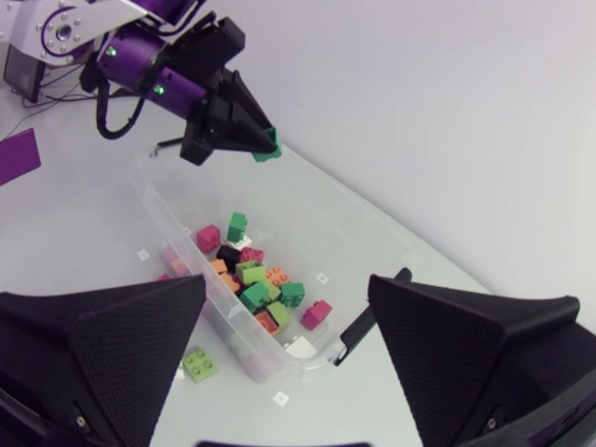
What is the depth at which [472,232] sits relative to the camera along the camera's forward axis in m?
0.527

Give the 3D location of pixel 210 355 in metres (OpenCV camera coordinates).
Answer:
(-0.107, 0.165, 0.311)

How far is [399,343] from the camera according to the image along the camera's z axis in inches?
3.22

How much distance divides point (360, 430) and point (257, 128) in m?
0.374

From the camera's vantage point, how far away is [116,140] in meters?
0.561

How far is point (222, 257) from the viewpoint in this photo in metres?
0.385

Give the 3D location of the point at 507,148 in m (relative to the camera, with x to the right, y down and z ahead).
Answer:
(0.398, -0.136, 0.414)

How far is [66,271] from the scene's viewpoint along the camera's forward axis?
311 millimetres

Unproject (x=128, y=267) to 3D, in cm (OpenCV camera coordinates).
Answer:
(-24.8, 6.8, 35.8)

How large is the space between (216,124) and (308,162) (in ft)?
1.686

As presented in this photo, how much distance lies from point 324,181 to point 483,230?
408 mm

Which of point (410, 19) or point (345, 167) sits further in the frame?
point (345, 167)

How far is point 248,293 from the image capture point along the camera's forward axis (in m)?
0.328

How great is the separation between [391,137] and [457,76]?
197 millimetres

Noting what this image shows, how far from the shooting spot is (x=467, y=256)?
21.80 inches

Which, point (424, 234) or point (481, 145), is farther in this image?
point (424, 234)

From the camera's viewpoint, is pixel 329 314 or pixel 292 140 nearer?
pixel 329 314

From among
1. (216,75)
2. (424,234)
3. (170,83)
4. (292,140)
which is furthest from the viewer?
(292,140)

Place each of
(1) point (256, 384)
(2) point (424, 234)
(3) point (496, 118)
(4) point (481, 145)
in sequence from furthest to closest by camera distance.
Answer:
(2) point (424, 234) → (4) point (481, 145) → (3) point (496, 118) → (1) point (256, 384)

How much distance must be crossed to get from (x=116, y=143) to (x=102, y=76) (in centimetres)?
46.8

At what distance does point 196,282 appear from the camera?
0.306 feet

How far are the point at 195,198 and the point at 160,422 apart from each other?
30.1 centimetres

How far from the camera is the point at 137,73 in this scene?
0.181m
